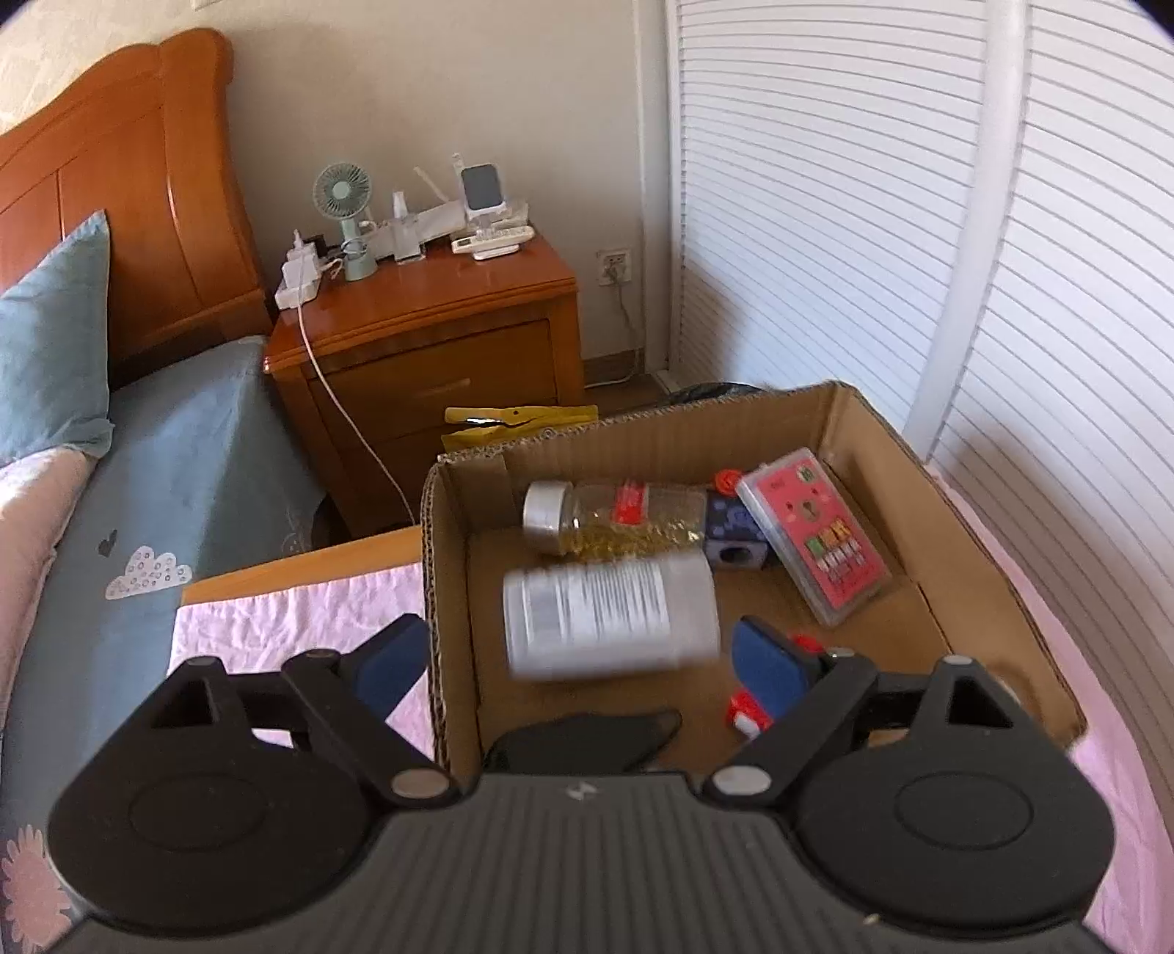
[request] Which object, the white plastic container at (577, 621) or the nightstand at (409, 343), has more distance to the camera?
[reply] the nightstand
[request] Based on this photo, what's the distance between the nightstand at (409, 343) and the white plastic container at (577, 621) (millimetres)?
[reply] 621 mm
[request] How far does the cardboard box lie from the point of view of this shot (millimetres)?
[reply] 231 mm
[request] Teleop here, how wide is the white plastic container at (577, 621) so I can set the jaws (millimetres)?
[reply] 46 mm
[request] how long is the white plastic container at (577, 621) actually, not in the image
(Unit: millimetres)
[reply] 86 mm
